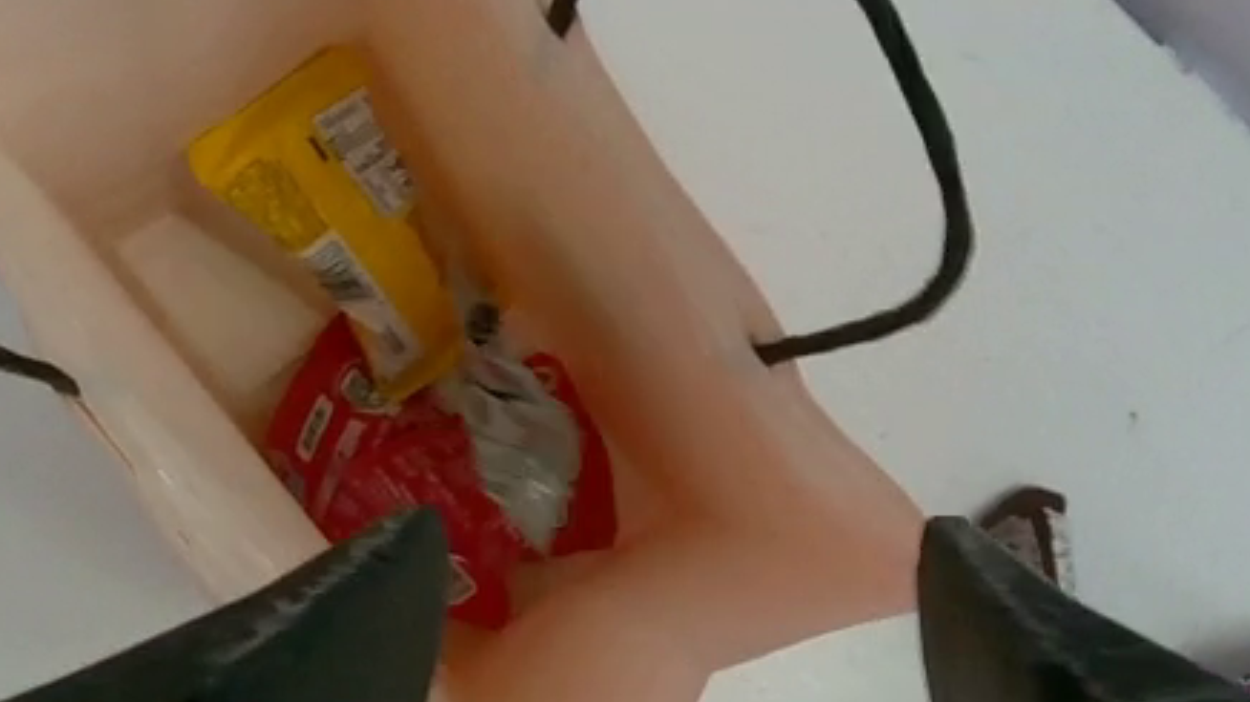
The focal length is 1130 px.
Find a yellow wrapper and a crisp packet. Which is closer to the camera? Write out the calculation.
Yellow wrapper: pixel (302, 164), depth ≈ 36.7 cm
Crisp packet: pixel (500, 445), depth ≈ 44.1 cm
Compare the depths: 36.7 < 44.1
Closer: yellow wrapper
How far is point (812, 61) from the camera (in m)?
0.519
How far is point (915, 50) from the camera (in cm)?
53.7
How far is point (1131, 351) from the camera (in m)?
0.570
